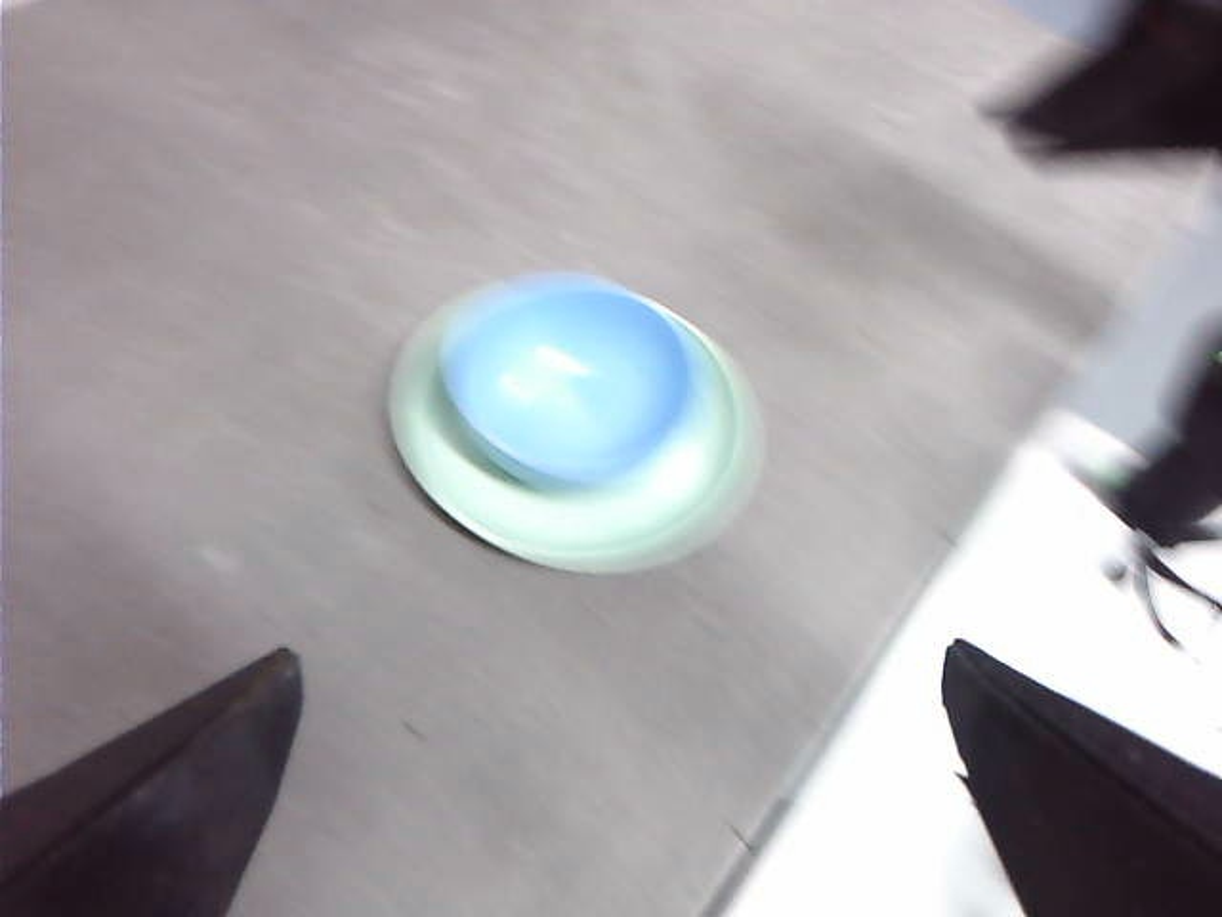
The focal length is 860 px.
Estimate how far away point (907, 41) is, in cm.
83.0
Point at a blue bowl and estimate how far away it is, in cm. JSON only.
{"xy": [566, 373], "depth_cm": 52.9}
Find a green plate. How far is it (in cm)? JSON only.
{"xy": [634, 524], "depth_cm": 48.1}
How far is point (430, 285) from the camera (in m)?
0.56
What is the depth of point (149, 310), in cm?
50.8
